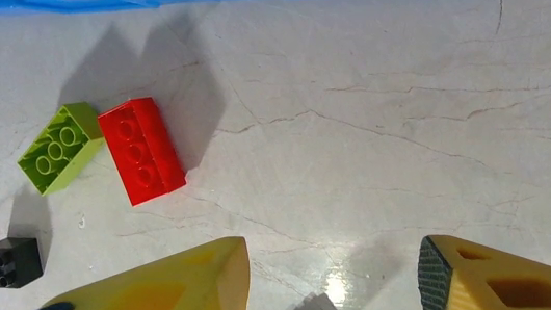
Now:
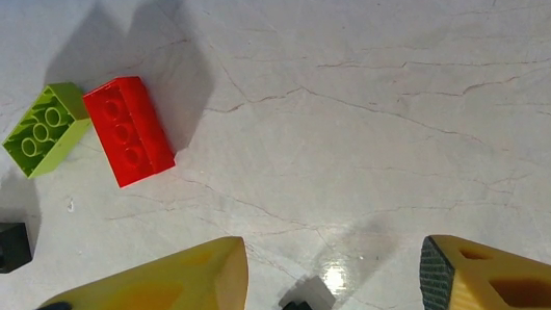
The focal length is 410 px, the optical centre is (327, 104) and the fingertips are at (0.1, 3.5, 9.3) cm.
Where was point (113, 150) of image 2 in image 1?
[126, 169]
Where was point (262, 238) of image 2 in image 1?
[270, 256]
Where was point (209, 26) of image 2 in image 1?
[221, 50]
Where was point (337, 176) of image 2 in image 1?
[344, 196]
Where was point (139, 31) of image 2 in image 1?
[152, 54]
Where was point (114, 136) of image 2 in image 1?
[127, 156]
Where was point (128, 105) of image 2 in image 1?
[141, 126]
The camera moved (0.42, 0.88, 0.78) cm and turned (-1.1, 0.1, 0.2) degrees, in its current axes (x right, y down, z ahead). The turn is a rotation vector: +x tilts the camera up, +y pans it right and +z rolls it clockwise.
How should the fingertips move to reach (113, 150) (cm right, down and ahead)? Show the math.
In image 1: (126, 169)
Lens distortion: small
Without the rotation = (126, 169) rotated by (1.1, -0.1, -0.2) degrees = (126, 162)
Parallax in x = 126 − 113 = 13 px
Pixels from centre = 126 − 327 = -201 px
Depth = (focal length × move right − pixels from centre × move ahead) / parallax = (410 × 0.42 − (-201) × 0.78) / 13 = (172.2 − (-156.78)) / 13 = 328.98 / 13 = 25.3 cm
Right of the camera = (x − centre x) × depth / focal length = (113 − 327) × 25.3 / 410 = -13.2 cm
Down from the camera = (y − centre y) × depth / focal length = (150 − 104) × 25.3 / 410 = 2.8 cm
Offset = (right, down, depth) − fingertips = (-13.2, 2.8, 25.3) − (0.1, 3.5, 9.3) = (-13.3, -0.7, 16.0) cm
Between the fingers? no
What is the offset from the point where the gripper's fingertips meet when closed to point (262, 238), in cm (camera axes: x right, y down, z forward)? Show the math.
In image 1: (270, 256)
Lens distortion: small
Without the rotation = (270, 256) rotated by (1.1, -0.1, -0.2) degrees = (270, 247)
Parallax in y = 247 − 238 = 9 px, too small to triangulate
Estimated depth ≈ 26.1 cm
Right of the camera = (x − centre x) × depth / focal length = (262 − 327) × 26.1 / 410 = -4.1 cm
Down from the camera = (y − centre y) × depth / focal length = (238 − 104) × 26.1 / 410 = 8.5 cm
Offset = (right, down, depth) − fingertips = (-4.1, 8.5, 26.1) − (0.1, 3.5, 9.3) = (-4.2, 5.0, 16.8) cm
Between the fingers? no
